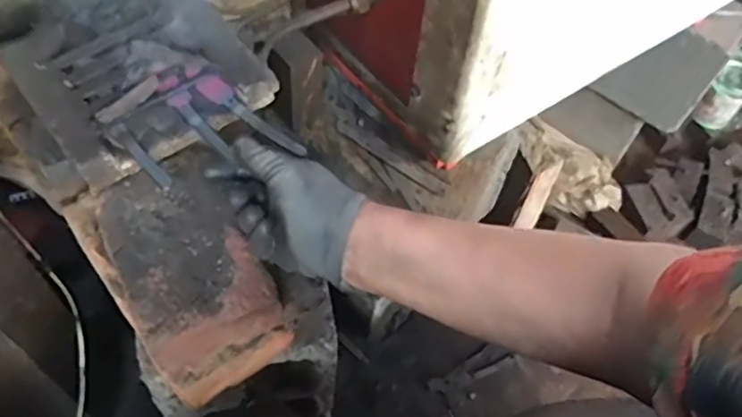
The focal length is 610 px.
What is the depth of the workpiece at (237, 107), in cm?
52.5
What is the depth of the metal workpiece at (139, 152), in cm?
48.6
